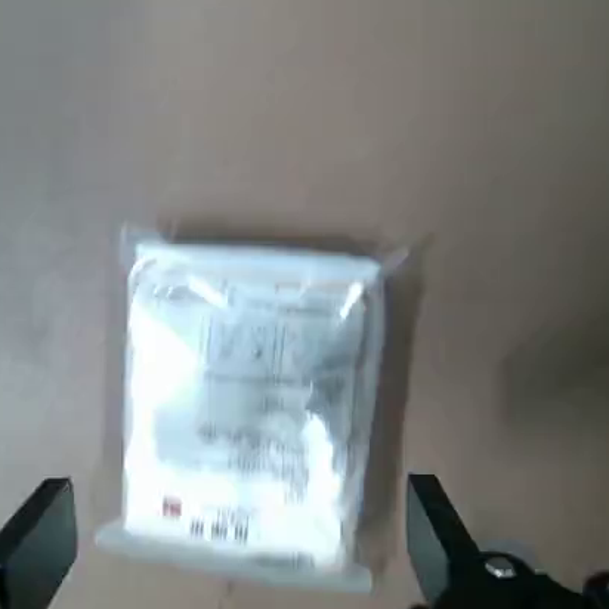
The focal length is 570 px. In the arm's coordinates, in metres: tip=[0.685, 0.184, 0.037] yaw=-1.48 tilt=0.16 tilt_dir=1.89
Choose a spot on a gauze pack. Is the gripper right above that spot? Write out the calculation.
Gauze pack: pixel (246, 398)
Where the gripper would land: (257, 455)
Error right in the image ≈ -0.003 m
Error up in the image ≈ 0.017 m
Image right, in the arm's axes = (cos(yaw), sin(yaw)) = (cos(-1.48), sin(-1.48)) = (0.091, -0.996)
Image up, in the arm's axes = (-sin(yaw), cos(yaw)) = (0.996, 0.091)
Move = error right × image right + error up × image up = -0.003 × (0.091, -0.996) + 0.017 × (0.996, 0.091) = (0.017, 0.005) m
Goal = tip + move = (0.685, 0.184) + (0.017, 0.005) = (0.702, 0.189) m
Length of the move = √(0.017² + 0.005²) = 0.018 m
Lined up (within 0.02 m)? 0.018 < 0.02, so yes
